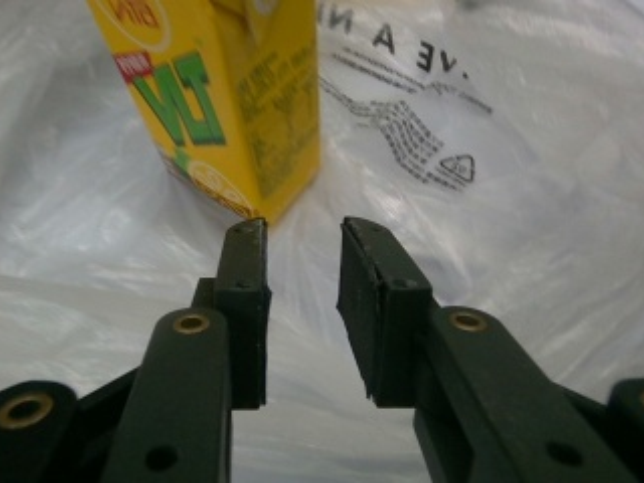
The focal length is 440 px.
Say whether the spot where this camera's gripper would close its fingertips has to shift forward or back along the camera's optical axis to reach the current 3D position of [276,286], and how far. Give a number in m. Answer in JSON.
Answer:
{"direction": "forward", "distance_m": 0.060}

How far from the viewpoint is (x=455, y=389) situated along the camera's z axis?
0.06m

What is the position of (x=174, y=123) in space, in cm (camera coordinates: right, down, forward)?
(-5.6, -4.5, 16.1)

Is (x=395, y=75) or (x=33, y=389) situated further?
(x=395, y=75)

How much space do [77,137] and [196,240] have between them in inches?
4.04

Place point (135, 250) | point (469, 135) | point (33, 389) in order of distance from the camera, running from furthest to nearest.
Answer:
point (469, 135)
point (135, 250)
point (33, 389)

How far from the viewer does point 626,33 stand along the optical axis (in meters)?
0.25

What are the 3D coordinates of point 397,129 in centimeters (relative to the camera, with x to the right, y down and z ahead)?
(3.5, -5.3, 21.0)

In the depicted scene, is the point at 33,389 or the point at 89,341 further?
the point at 89,341

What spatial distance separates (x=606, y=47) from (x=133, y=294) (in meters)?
0.27

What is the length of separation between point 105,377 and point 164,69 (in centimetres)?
11.3

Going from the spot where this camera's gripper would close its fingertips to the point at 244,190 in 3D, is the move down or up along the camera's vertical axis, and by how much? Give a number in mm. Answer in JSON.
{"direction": "up", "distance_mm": 28}

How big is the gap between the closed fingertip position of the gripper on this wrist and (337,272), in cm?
6.3

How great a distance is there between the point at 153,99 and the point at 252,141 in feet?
0.15

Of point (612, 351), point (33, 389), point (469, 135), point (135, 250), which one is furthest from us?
point (469, 135)

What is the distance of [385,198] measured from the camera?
0.633 ft

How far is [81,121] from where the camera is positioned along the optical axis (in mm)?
231

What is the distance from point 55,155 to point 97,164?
27 mm

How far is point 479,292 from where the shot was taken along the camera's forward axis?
6.49 inches

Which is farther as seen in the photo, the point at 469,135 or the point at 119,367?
the point at 469,135

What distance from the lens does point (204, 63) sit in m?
0.12

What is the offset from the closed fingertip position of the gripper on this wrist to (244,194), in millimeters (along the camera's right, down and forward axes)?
(-28, -27, 54)

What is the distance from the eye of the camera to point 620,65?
0.24 metres

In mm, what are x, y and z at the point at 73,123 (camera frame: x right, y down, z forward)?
(-139, -66, 230)

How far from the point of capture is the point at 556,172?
0.654ft

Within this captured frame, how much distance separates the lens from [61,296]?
0.17 metres

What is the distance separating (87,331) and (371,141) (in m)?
0.15
